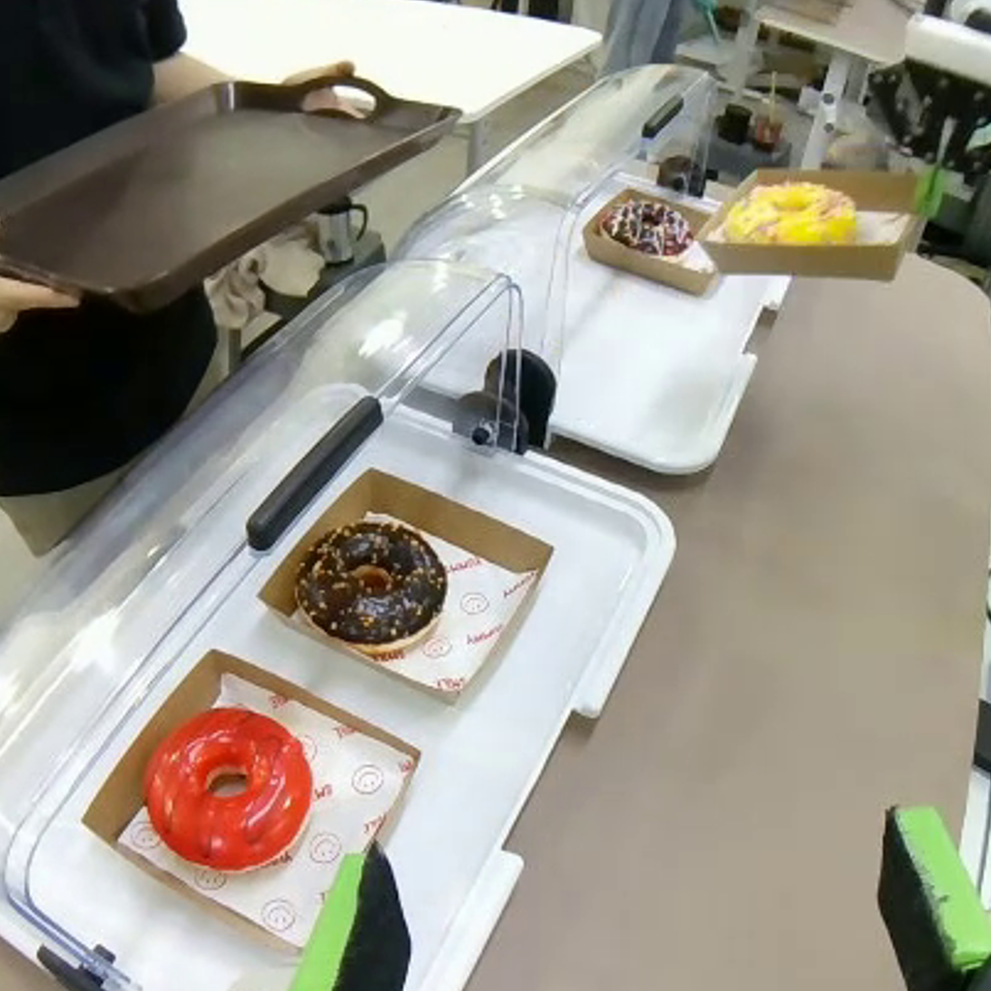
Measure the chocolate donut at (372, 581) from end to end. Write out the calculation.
True size ~ 9.0 cm
Edges: (307, 551), (437, 615)
Size in the image = sqrt((437 - 307)**2 + (615 - 551)**2) = 145 px
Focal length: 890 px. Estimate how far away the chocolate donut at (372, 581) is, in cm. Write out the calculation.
Distance from the camera = focal length * true size / size in the image = 890 * 9.0 / 145 = 55.2 cm
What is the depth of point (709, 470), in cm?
68.7
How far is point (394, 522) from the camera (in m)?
0.588
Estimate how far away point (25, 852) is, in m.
0.272
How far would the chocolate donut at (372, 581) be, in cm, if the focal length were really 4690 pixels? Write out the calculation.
Distance from the camera = focal length * true size / size in the image = 4690 * 9.0 / 145 = 291.1 cm
